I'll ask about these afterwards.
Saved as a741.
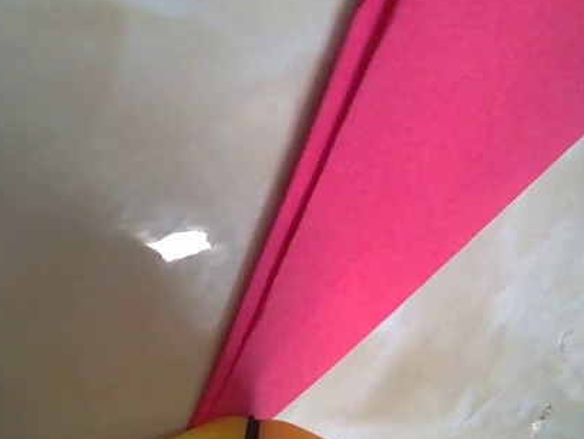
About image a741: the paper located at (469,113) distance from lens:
101 mm
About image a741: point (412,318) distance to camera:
117 mm
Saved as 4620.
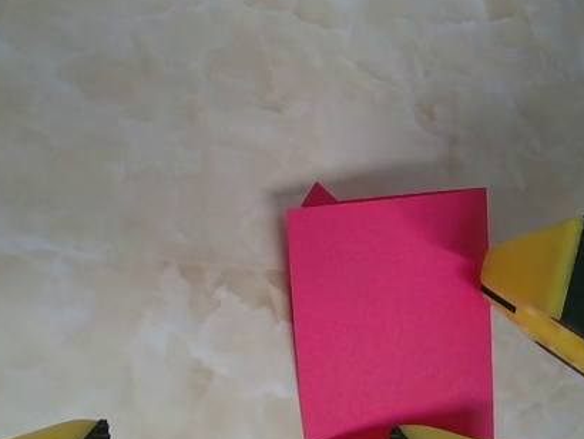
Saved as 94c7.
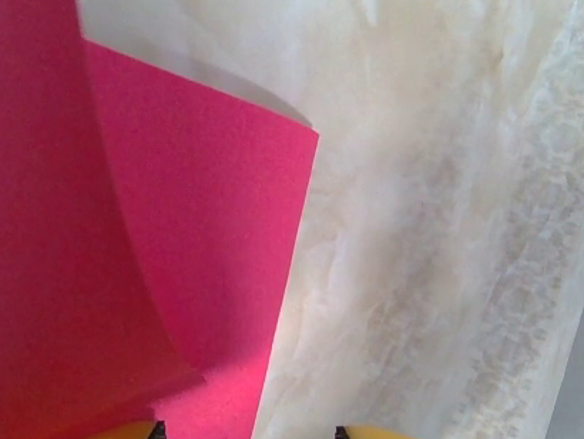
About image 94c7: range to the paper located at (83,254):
73 mm
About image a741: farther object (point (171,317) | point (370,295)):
Point (370,295)
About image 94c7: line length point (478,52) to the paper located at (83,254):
141 mm
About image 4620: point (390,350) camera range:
234 mm
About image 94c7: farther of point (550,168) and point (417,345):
Point (550,168)
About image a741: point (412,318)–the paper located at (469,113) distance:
43 mm
